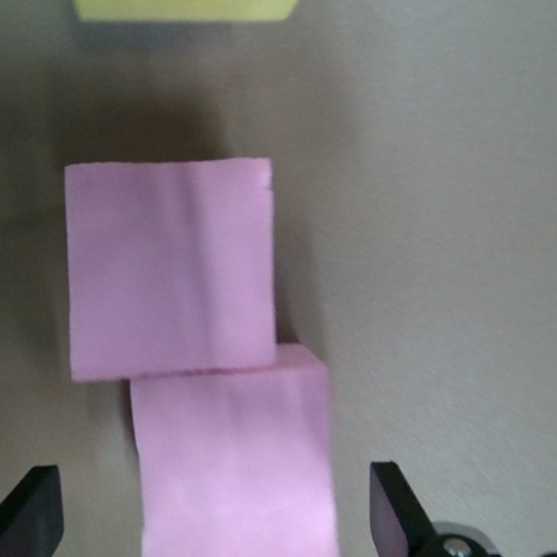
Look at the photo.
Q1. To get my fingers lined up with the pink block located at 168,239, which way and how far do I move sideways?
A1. Left 13 mm.

